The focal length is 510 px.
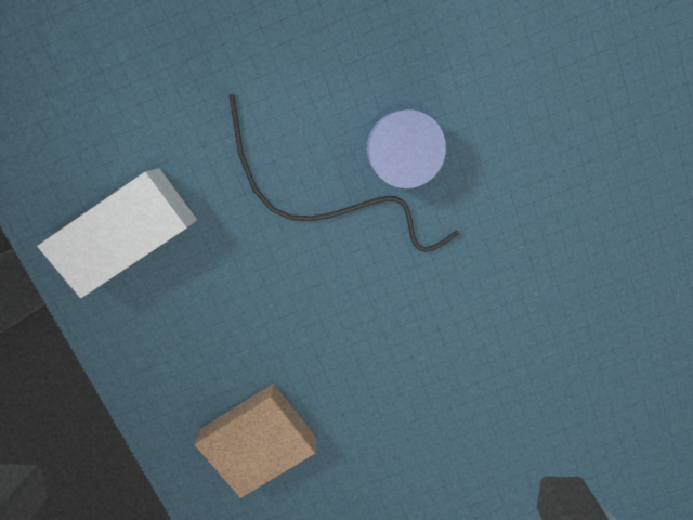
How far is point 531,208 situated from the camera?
1.292 ft

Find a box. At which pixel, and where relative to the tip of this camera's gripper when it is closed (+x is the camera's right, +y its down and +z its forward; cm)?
[256, 441], offset (-6.2, 10.0, 31.0)

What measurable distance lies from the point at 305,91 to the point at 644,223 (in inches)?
11.00

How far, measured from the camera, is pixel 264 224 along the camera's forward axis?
390 mm

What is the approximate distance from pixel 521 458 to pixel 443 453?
2.75 inches

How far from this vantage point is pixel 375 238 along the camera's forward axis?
396 mm

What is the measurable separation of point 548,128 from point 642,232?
0.376ft

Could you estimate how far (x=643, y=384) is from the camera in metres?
0.437

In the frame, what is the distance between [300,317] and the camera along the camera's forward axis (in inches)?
16.17

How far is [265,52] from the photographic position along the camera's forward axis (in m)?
0.359

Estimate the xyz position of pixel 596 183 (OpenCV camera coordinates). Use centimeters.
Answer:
(19.0, -5.8, 39.1)

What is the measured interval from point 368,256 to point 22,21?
0.291m

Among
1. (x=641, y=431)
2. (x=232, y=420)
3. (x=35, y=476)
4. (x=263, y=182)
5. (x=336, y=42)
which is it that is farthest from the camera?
(x=641, y=431)

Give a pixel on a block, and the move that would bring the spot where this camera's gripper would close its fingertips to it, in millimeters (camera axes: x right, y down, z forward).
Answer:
[118,232], offset (-148, -65, 255)

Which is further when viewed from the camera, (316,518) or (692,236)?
(316,518)

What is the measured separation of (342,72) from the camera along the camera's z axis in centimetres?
36.4

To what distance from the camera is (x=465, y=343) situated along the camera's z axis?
42.1 cm

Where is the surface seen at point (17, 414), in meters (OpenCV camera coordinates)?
(-0.425, 0.200, 0.664)

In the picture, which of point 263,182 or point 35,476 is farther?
point 263,182

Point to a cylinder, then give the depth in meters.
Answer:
(406, 148), 0.355 meters
